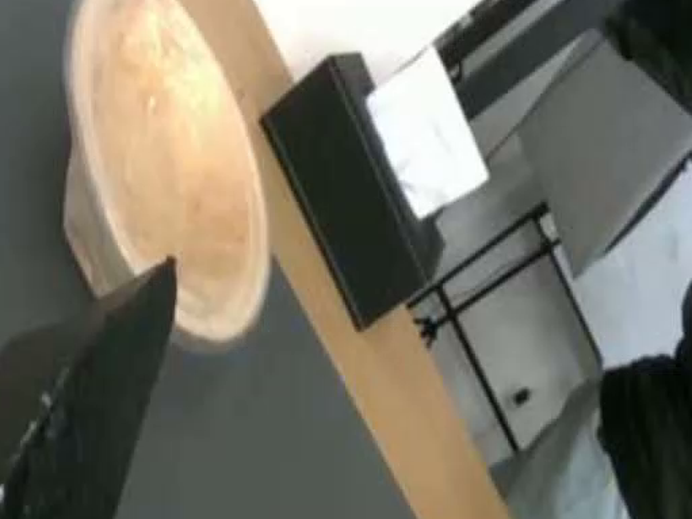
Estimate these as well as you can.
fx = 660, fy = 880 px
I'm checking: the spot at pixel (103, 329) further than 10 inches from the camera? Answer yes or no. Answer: no
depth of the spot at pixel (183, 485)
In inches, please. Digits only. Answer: 15.1
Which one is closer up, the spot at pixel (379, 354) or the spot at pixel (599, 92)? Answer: spot at pixel (379, 354)
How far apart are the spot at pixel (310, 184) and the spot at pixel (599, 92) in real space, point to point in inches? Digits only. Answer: 60.2
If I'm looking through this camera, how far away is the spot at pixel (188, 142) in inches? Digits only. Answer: 18.1
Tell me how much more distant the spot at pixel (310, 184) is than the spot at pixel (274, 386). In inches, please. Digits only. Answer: 6.6
